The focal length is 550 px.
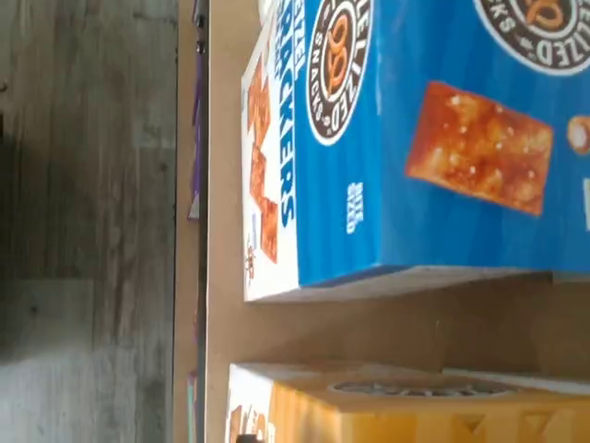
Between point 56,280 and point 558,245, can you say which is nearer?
point 558,245

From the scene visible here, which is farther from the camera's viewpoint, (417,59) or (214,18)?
(214,18)

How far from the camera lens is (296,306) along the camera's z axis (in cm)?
33.6

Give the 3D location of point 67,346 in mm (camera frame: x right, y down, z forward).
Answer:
(-405, 197, 963)

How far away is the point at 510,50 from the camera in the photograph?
13.9cm

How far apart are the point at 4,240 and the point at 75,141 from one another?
21.4cm

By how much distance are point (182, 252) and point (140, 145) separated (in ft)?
0.772

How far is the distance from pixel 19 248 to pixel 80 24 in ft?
1.455

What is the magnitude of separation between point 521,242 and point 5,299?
998mm

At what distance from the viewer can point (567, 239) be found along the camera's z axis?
5.30 inches

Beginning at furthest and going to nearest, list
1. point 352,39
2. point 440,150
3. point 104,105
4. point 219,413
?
point 104,105 > point 219,413 > point 352,39 > point 440,150

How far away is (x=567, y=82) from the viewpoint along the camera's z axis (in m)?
0.142

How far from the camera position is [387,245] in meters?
0.128

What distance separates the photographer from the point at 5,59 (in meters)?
1.025

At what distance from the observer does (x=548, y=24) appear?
14.4 cm

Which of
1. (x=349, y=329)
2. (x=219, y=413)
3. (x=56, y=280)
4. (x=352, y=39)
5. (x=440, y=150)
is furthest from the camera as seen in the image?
(x=56, y=280)

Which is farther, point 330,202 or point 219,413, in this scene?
point 219,413

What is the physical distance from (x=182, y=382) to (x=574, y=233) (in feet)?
2.923

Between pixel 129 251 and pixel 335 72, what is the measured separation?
2.981ft

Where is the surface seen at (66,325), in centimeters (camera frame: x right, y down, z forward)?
(-40.9, 16.2, 96.9)

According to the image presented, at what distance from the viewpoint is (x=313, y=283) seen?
7.28 inches

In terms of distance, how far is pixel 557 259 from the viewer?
133mm

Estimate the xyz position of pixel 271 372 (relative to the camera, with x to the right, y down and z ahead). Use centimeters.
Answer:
(-1.4, 6.2, 24.5)
